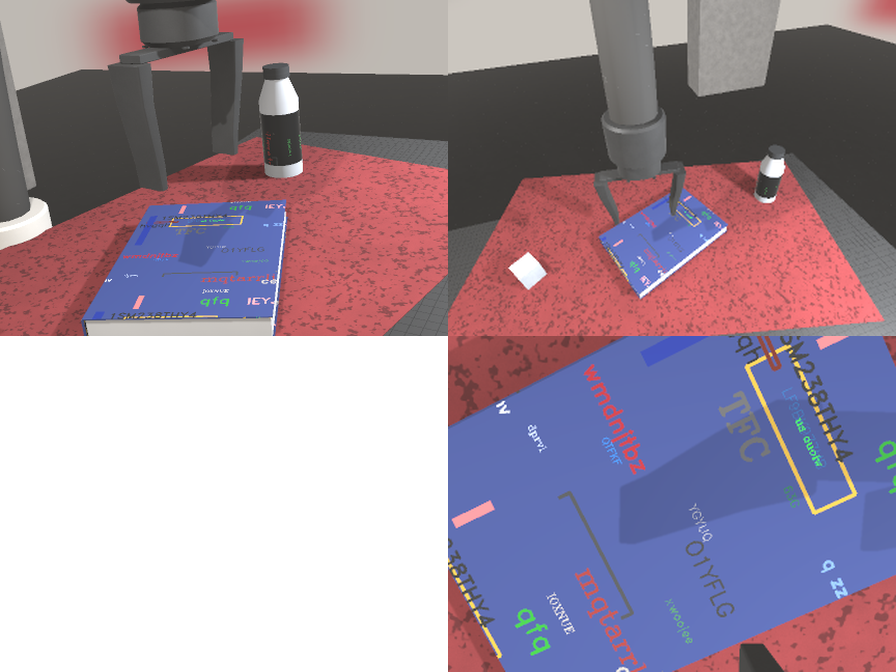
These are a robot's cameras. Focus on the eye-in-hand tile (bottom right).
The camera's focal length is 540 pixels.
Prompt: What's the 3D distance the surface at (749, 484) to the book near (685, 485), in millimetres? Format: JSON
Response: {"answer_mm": 27}

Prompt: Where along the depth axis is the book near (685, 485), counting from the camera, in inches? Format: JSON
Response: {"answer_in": 9.1}

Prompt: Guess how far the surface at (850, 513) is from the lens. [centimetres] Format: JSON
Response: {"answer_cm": 23.9}

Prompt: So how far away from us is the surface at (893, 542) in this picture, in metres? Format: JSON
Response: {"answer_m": 0.243}

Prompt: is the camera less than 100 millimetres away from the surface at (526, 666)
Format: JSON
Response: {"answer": false}

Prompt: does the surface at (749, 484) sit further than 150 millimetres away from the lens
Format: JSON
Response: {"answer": true}

